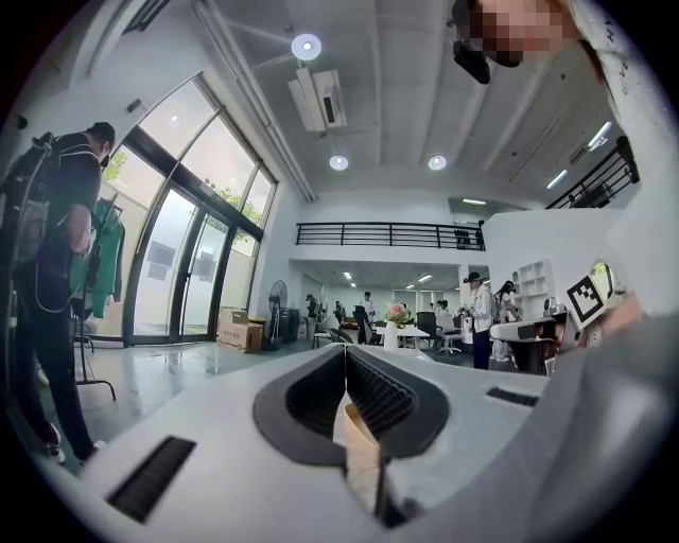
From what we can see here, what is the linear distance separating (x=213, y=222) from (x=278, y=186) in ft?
7.656

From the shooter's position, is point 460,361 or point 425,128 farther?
point 425,128

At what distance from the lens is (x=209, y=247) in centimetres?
240.6

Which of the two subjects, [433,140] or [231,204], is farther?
[433,140]

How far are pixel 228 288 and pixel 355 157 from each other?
532.5cm

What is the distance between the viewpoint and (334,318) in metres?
3.146

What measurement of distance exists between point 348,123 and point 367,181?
76.52 inches

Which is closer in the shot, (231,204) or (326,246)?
(231,204)

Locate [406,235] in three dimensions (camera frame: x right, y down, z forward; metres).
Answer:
(1.910, -0.981, 4.490)

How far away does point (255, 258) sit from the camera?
3.633 metres

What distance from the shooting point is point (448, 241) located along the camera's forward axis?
4.285 m

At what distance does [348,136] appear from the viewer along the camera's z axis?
3.965m

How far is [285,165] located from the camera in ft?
12.863

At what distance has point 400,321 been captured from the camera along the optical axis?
2.882 feet

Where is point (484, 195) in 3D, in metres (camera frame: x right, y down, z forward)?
(4.965, -2.574, 4.208)

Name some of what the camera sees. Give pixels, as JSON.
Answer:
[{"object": "container", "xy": [355, 435]}]

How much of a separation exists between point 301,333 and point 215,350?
7.695 ft

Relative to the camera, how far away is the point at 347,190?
16.629ft
